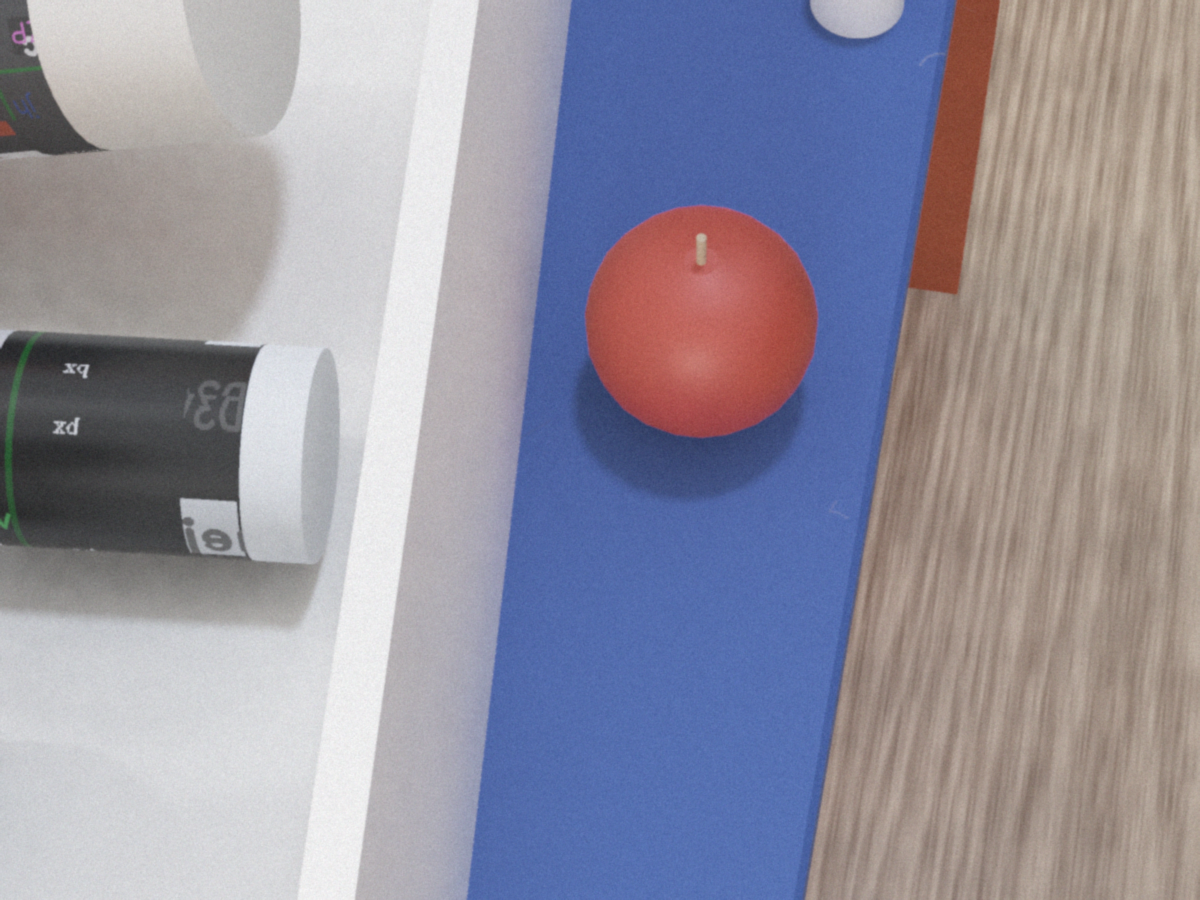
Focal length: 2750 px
**Question:** If you measured from the camera, would the surface at (490, 588) or the surface at (1125, 843) be closer? Tell me briefly.
**Answer:** Should be the surface at (490, 588).

**Question:** Quick sanity check: the surface at (1029, 391) more than 190 centimeters out from the camera? True or false?
**Answer:** False.

**Question:** If I'm looking through this camera, how far away is the surface at (210, 563)? Answer in a sentence.
**Answer:** I'd say 70.5 centimeters.

